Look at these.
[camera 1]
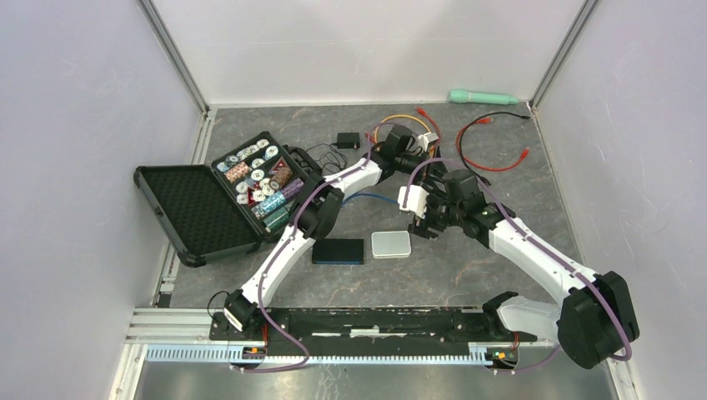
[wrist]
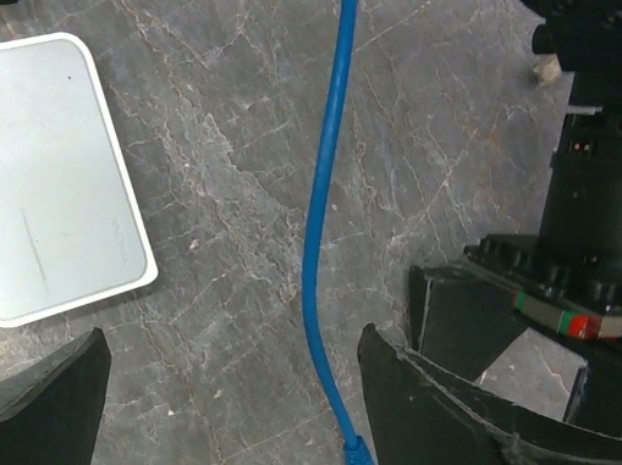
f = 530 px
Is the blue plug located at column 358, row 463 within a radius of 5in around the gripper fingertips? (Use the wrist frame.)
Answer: nope
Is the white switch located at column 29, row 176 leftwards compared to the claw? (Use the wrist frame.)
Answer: yep
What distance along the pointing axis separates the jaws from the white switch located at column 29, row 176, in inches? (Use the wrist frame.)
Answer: 3.0in
